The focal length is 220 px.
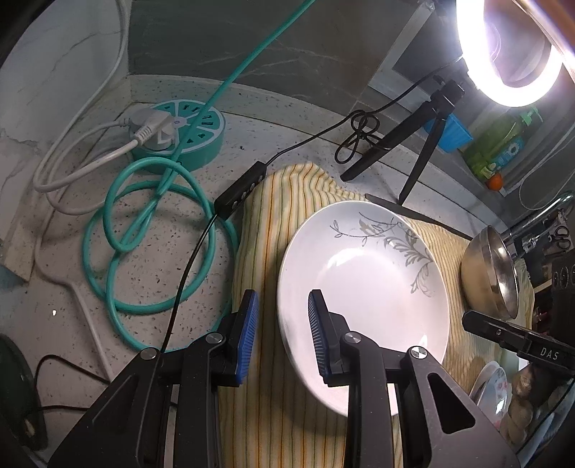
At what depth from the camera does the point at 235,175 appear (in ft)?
0.780

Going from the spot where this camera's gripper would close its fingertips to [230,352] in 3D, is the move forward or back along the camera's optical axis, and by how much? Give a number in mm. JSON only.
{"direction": "back", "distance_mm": 57}

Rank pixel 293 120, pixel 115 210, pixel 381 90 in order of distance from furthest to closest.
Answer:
pixel 381 90, pixel 293 120, pixel 115 210

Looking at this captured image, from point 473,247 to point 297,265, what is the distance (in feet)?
0.872

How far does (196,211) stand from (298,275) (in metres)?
0.119

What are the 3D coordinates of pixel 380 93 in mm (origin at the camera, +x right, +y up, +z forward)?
(196, 294, 344)

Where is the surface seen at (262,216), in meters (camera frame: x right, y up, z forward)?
(-0.017, 0.018, 0.177)

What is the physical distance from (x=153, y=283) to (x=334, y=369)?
15.6 centimetres

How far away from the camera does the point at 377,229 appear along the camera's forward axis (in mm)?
202

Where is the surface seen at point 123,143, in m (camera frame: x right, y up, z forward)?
(-0.200, 0.119, 0.203)

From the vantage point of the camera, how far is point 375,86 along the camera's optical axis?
33.6cm

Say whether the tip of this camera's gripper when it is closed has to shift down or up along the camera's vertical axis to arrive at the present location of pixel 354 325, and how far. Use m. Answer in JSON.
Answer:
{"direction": "down", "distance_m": 0.035}

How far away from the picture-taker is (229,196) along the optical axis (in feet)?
0.613

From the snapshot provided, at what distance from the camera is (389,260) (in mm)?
203

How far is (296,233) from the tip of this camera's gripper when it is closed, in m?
0.042

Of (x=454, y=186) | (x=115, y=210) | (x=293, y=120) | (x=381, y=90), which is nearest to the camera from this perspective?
(x=115, y=210)

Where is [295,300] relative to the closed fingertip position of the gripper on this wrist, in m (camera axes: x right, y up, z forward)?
(0.008, -0.005, 0.009)

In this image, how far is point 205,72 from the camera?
233 millimetres

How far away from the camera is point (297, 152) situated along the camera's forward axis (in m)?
0.292

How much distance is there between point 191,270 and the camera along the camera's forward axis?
0.571 feet

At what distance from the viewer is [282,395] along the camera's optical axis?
12.3 centimetres

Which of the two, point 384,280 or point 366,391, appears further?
point 384,280

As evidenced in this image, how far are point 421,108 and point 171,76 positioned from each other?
1.114 feet

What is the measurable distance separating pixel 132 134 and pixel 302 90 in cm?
23.2

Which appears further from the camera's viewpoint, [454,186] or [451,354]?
[454,186]

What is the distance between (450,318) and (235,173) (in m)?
0.318
